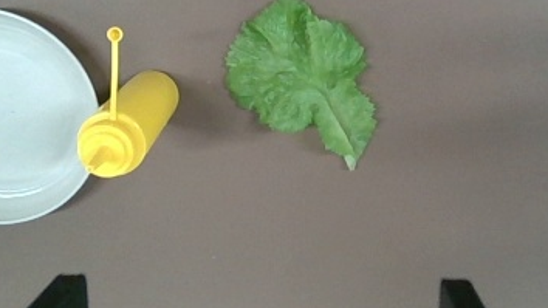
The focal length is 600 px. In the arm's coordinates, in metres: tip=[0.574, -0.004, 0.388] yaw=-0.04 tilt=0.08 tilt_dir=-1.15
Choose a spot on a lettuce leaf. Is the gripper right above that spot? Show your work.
Lettuce leaf: pixel (296, 64)
Going straight down, the gripper lands at: (277, 62)
Gap right in the picture: about 0.017 m
Gap up in the picture: about -0.001 m
Picture right, in the arm's axes = (cos(yaw), sin(yaw)) = (cos(-0.04), sin(-0.04)) = (0.999, -0.040)
Picture up, in the arm's axes = (-sin(yaw), cos(yaw)) = (0.040, 0.999)
Move = gap right * picture right + gap up * picture up = 0.017 * (0.999, -0.040) + (-0.001) * (0.040, 0.999) = (0.017, -0.002) m
New position = tip + move = (0.574, -0.004) + (0.017, -0.002) = (0.591, -0.006) m
Distance to move = sqrt(0.017^2 + (-0.002)^2) = 0.017 m
Lined up (within 0.02 m)? 0.017 < 0.02, so yes
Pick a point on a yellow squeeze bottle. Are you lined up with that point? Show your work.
Yellow squeeze bottle: pixel (116, 135)
Going straight down, the gripper lands at: (277, 62)
Gap right in the picture: about -0.107 m
Gap up in the picture: about -0.024 m
Picture right, in the arm's axes = (cos(yaw), sin(yaw)) = (cos(-0.04), sin(-0.04)) = (0.999, -0.040)
Picture up, in the arm's axes = (-sin(yaw), cos(yaw)) = (0.040, 0.999)
Move = gap right * picture right + gap up * picture up = -0.107 * (0.999, -0.040) + (-0.024) * (0.040, 0.999) = (-0.108, -0.020) m
New position = tip + move = (0.574, -0.004) + (-0.108, -0.020) = (0.466, -0.024) m
Distance to move = sqrt((-0.108)^2 + (-0.020)^2) = 0.110 m
Lined up (within 0.02 m)? 0.110 >= 0.02, so no
